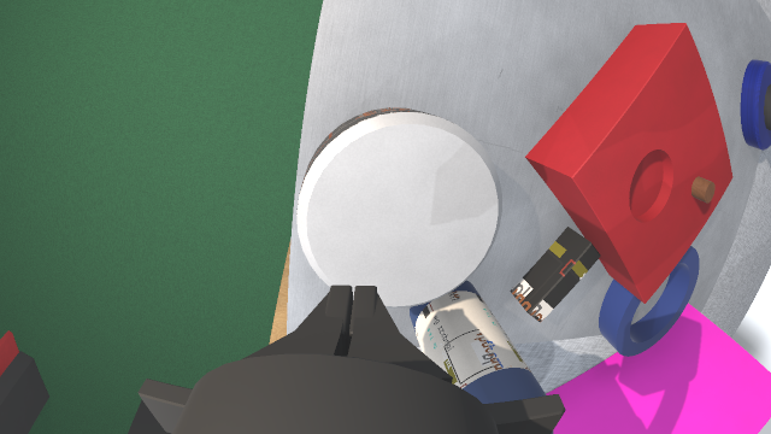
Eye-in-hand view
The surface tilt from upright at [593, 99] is 0 degrees.
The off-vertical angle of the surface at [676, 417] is 0 degrees.
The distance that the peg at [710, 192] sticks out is 1 centimeter.
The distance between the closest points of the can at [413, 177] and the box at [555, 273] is 5 centimeters.
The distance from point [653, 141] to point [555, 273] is 9 centimeters.
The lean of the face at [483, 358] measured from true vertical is 0 degrees.
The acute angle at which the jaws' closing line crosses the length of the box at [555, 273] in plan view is 50 degrees.
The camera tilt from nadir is 23 degrees.
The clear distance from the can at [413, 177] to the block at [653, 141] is 3 centimeters.
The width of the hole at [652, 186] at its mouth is 4 centimeters.
